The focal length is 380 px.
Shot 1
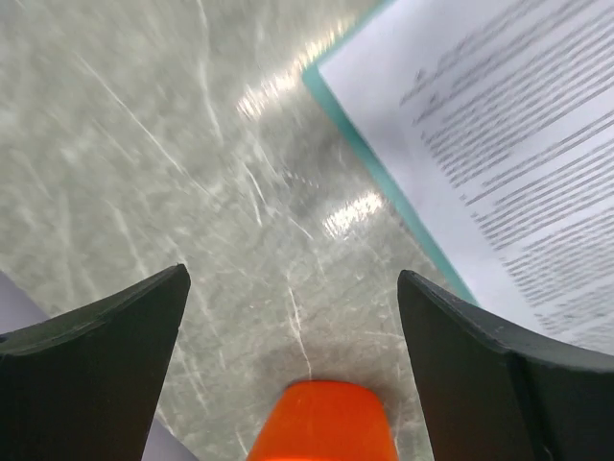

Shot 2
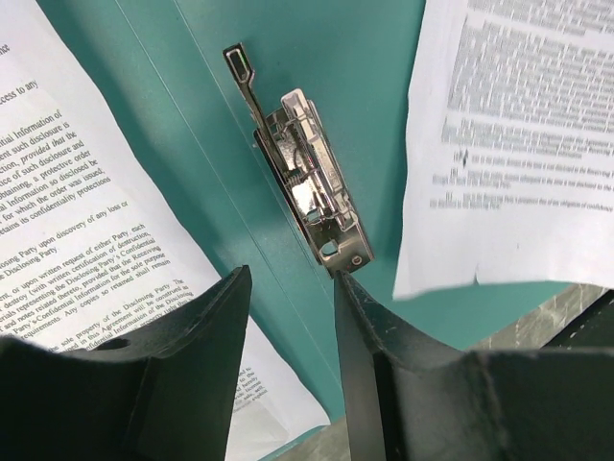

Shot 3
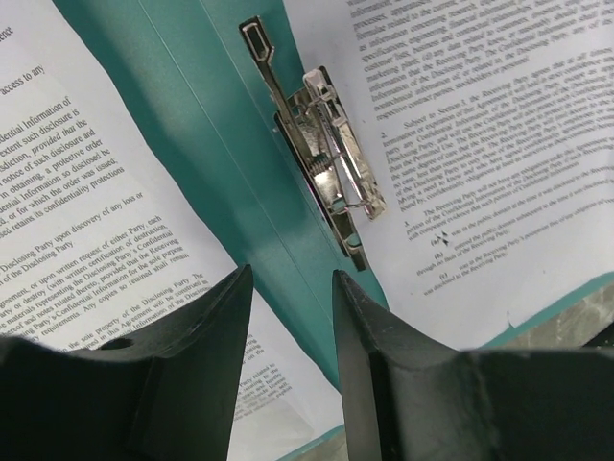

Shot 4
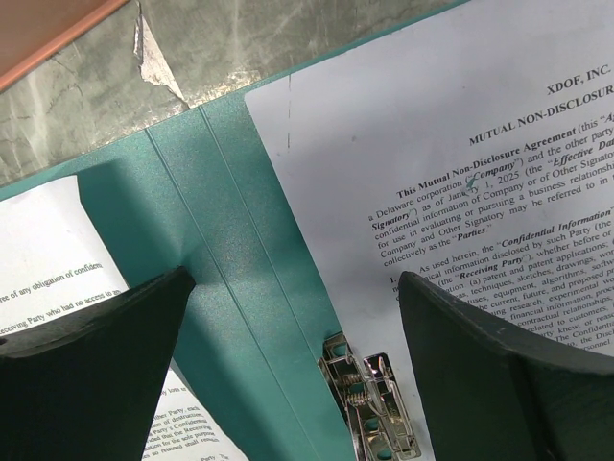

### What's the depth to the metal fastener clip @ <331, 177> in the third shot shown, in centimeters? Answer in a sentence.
Measured from the camera, the metal fastener clip @ <331, 177> in the third shot shown is 17.2 cm away.

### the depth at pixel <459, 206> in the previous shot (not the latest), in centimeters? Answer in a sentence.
The depth at pixel <459, 206> in the previous shot (not the latest) is 20.1 cm.

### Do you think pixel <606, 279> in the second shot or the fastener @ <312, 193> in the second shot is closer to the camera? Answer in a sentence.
When pixel <606, 279> in the second shot and the fastener @ <312, 193> in the second shot are compared by distance to the camera, the closer is the fastener @ <312, 193> in the second shot.

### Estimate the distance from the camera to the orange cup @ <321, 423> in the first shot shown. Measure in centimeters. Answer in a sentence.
The depth of the orange cup @ <321, 423> in the first shot shown is 24.5 cm.

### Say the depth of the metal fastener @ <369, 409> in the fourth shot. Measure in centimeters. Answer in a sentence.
The depth of the metal fastener @ <369, 409> in the fourth shot is 17.6 cm.

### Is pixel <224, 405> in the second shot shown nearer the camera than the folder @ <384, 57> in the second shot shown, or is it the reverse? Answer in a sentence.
Between pixel <224, 405> in the second shot shown and the folder @ <384, 57> in the second shot shown, the one that comes first in depth is pixel <224, 405> in the second shot shown.

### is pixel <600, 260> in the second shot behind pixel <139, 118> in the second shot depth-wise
Yes

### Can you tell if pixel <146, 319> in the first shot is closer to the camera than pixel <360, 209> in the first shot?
Yes

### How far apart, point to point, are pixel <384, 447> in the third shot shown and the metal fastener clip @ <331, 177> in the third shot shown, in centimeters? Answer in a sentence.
The estimated distance from the metal fastener clip @ <331, 177> in the third shot shown to pixel <384, 447> in the third shot shown is 12.4 cm.

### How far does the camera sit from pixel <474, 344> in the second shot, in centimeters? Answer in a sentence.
Pixel <474, 344> in the second shot appears at a camera distance of 27.2 cm.

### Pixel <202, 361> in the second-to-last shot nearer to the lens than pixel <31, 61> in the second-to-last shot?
Yes

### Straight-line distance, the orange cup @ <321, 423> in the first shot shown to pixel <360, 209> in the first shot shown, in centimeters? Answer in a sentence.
The estimated distance from pixel <360, 209> in the first shot shown to the orange cup @ <321, 423> in the first shot shown is 14.2 cm.

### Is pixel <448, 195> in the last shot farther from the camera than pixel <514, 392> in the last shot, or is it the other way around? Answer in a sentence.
Comparing how far pixel <448, 195> in the last shot and pixel <514, 392> in the last shot are from the camera, the farther is pixel <448, 195> in the last shot.

